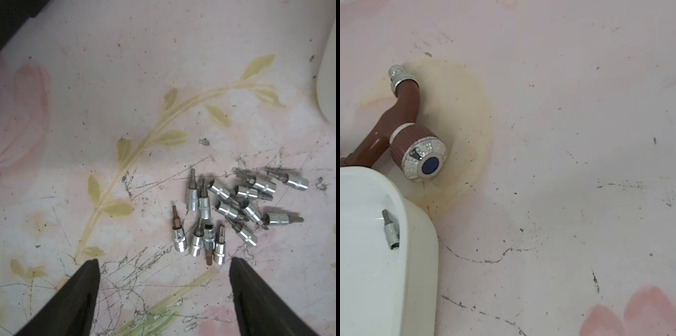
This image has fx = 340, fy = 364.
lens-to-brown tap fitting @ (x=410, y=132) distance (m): 0.27
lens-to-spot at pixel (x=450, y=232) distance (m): 0.27
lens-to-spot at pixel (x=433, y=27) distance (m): 0.34
